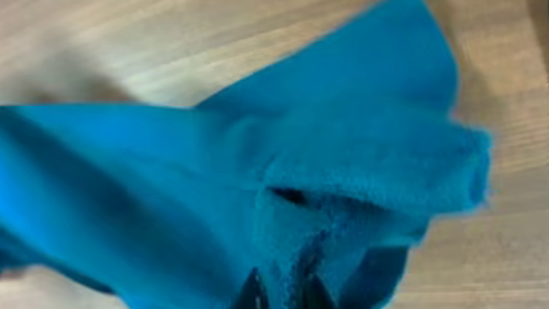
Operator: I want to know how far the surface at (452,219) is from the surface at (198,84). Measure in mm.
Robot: Straight line: 235 millimetres.
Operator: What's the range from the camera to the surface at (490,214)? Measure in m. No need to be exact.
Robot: 0.28 metres, roughly.
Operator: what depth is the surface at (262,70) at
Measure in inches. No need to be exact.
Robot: Its depth is about 14 inches.
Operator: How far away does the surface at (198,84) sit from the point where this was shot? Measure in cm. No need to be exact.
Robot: It's 38 centimetres away.
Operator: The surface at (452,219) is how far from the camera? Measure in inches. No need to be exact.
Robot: Estimated at 11 inches.
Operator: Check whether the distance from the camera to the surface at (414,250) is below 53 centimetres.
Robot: Yes
